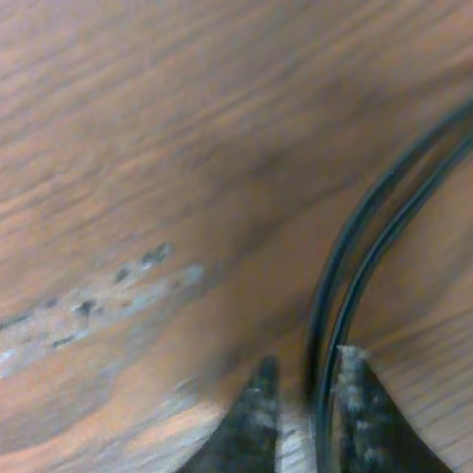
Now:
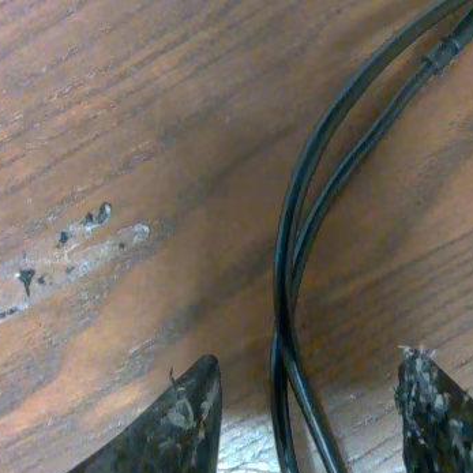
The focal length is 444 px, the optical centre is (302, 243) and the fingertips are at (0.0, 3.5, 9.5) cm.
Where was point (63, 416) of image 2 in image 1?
[109, 442]
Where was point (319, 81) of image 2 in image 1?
[369, 143]
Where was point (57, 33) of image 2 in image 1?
[132, 86]
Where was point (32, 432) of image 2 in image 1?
[78, 456]
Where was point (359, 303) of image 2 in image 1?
[395, 355]
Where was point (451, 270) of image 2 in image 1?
out of view
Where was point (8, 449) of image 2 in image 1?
[55, 470]
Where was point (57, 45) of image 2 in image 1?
[131, 97]
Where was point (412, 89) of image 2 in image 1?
[456, 158]
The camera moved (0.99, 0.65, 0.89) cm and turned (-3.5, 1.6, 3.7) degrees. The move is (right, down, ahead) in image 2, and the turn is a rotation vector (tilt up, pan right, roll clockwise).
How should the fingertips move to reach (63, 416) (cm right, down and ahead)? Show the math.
Match in image 1: (109, 442)
Lens distortion: small
Corrected for the turn = (109, 442) rotated by (3.5, -1.6, -3.7) degrees = (112, 425)
Shift in x = 112 − 63 = 49 px
Pixels from centre = 112 − 302 = -190 px
Depth = (focal length × move right − pixels from centre × move ahead) ÷ shift = (444 × 0.99 − (-190) × 0.89) ÷ 49 = (439.56 − (-169.1)) ÷ 49 = 608.66 ÷ 49 = 12.4 cm
Right of the camera = (x − centre x) × depth ÷ focal length = (63 − 302) × 12.4 ÷ 444 = -6.7 cm
Down from the camera = (y − centre y) × depth ÷ focal length = (416 − 243) × 12.4 ÷ 444 = 4.8 cm
Offset = (right, down, depth) − fingertips = (-6.7, 4.8, 12.4) − (0.0, 3.5, 9.5) = (-6.7, 1.3, 2.9) cm
Would closing now pinch that exact spot? no
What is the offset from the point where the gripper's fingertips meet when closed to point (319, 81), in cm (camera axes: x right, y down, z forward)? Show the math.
Match in image 1: (369, 143)
Lens distortion: small
Corrected for the turn = (369, 143) rotated by (3.5, -1.6, -3.7) degrees = (350, 111)
Shift in x = 350 − 319 = 31 px
Pixels from centre = 350 − 302 = 48 px
Depth = (focal length × move right − pixels from centre × move ahead) ÷ shift = (444 × 0.99 − 48 × 0.89) ÷ 31 = (439.56 − 42.72) ÷ 31 = 396.84 ÷ 31 = 12.8 cm
Right of the camera = (x − centre x) × depth ÷ focal length = (319 − 302) × 12.8 ÷ 444 = 0.5 cm
Down from the camera = (y − centre y) × depth ÷ focal length = (81 − 243) × 12.8 ÷ 444 = -4.7 cm
Offset = (right, down, depth) − fingertips = (0.5, -4.7, 12.8) − (0.0, 3.5, 9.5) = (0.5, -8.2, 3.3) cm
Would closing now pinch that exact spot? no
